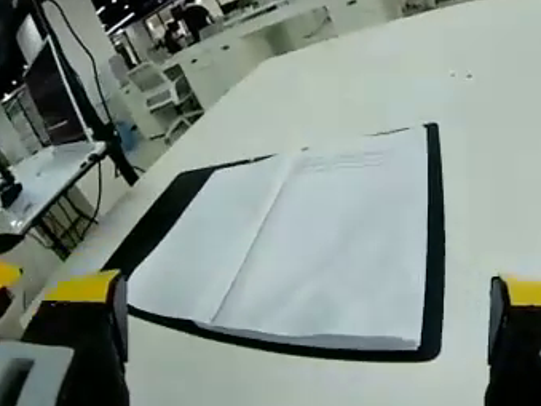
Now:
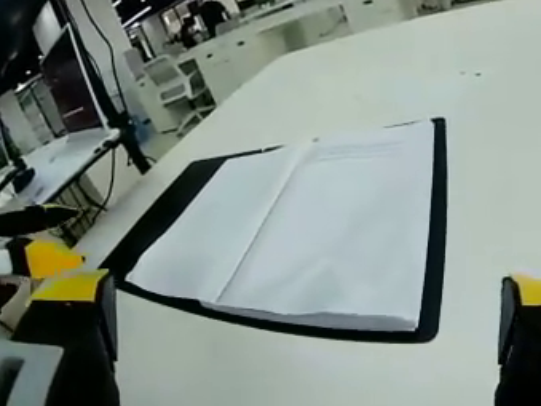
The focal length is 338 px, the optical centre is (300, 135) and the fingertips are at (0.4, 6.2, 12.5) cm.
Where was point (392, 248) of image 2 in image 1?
[390, 264]
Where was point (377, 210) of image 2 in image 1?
[373, 222]
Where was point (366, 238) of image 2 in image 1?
[362, 254]
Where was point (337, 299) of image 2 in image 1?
[336, 318]
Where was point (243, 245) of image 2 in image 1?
[236, 261]
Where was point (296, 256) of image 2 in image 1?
[291, 273]
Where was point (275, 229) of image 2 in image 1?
[269, 244]
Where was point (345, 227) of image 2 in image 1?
[341, 242]
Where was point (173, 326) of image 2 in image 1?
[168, 347]
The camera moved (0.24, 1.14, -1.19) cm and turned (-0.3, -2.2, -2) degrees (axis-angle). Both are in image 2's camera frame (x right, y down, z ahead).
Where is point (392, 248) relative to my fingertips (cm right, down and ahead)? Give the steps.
In image 1: (390, 264)
Lens distortion: too large to triangulate
Depth ≈ 27.4 cm
Right of the camera ≈ 8.0 cm
Down from the camera ≈ 9.9 cm
From the fingertips = (right, down, depth) − fingertips = (8.0, 9.9, 27.4) − (0.4, 6.2, 12.5) = (7.6, 3.7, 14.9) cm
Between the fingers? no
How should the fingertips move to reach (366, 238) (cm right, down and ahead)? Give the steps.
In image 1: (362, 254)
Lens distortion: too large to triangulate
Depth ≈ 29.9 cm
Right of the camera ≈ 6.1 cm
Down from the camera ≈ 9.6 cm
From the fingertips = (right, down, depth) − fingertips = (6.1, 9.6, 29.9) − (0.4, 6.2, 12.5) = (5.7, 3.4, 17.4) cm
Between the fingers? no
